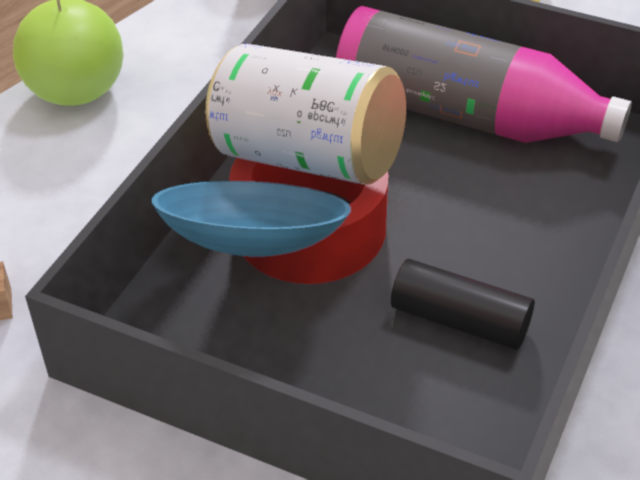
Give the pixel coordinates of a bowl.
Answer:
(250, 212)

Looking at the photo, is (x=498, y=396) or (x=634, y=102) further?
(x=634, y=102)

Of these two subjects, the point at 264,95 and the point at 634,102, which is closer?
the point at 264,95

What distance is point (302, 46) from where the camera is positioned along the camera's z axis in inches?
36.35

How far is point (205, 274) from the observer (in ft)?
2.533

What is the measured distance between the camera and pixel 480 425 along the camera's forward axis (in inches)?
26.96

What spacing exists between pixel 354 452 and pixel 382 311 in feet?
0.472

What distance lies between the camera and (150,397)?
0.679 meters

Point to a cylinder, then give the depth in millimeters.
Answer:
(462, 303), 712 millimeters

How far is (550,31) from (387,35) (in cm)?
12.4

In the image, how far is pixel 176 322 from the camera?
0.743 m

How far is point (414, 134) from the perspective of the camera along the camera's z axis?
86.9 centimetres

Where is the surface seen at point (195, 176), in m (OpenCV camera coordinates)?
(-0.087, -0.044, 0.812)

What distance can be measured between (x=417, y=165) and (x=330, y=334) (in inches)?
6.72

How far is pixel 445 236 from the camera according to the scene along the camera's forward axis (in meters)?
0.794

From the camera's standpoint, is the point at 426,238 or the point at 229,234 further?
the point at 426,238

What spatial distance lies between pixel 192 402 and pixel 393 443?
0.417ft

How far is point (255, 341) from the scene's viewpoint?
2.400 ft

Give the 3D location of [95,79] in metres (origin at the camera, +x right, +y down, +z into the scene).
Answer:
(-0.167, -0.119, 0.865)
